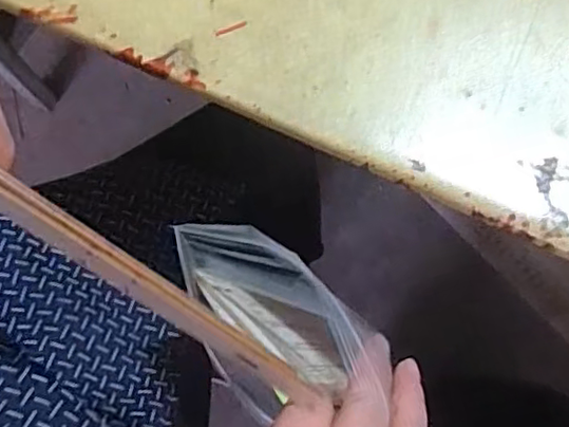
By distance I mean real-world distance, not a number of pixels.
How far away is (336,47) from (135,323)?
25.8 centimetres

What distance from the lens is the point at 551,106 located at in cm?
28.3

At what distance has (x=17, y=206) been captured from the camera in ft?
0.825

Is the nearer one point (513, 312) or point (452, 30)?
point (452, 30)

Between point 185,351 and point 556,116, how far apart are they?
0.295 m

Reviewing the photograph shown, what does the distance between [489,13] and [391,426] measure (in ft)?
0.638

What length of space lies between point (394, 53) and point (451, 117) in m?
0.041

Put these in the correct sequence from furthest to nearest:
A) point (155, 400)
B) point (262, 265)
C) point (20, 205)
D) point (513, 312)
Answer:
1. point (513, 312)
2. point (155, 400)
3. point (262, 265)
4. point (20, 205)

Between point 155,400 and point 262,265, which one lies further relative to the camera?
point 155,400

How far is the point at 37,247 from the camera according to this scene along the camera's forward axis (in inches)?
18.22

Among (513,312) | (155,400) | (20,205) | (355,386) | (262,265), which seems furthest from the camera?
(513,312)

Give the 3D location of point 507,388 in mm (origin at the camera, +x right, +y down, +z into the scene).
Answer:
(186, 144, 547)

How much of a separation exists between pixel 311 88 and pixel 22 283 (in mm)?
256

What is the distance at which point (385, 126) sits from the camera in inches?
11.24

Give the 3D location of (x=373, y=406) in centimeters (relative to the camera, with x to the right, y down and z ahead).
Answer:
(3.9, 8.2, 28.9)

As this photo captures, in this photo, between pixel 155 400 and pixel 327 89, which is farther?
pixel 155 400

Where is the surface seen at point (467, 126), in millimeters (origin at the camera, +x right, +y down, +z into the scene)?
(82, -39, 284)

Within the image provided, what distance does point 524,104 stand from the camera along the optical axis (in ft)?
0.934

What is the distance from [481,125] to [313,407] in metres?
0.142

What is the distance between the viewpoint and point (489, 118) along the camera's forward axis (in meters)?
0.284

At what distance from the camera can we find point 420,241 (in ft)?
3.206

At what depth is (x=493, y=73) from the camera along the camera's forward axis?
0.953ft

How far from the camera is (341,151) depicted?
28.7 cm
